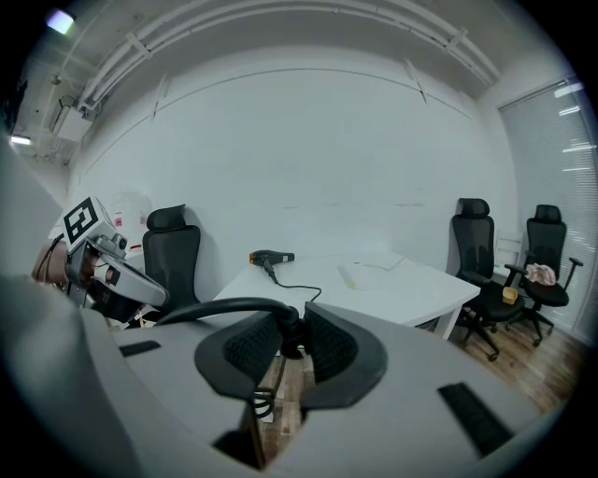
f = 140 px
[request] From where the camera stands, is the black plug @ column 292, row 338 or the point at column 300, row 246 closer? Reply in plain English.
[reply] The black plug @ column 292, row 338, by the look of it.
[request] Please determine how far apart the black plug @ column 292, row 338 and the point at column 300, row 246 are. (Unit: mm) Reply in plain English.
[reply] About 748 mm apart.
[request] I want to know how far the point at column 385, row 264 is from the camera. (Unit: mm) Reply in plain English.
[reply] 619 mm or so.
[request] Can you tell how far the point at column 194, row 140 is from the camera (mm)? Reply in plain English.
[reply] I'd estimate 757 mm.
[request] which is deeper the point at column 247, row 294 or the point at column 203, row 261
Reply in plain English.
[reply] The point at column 203, row 261 is deeper.
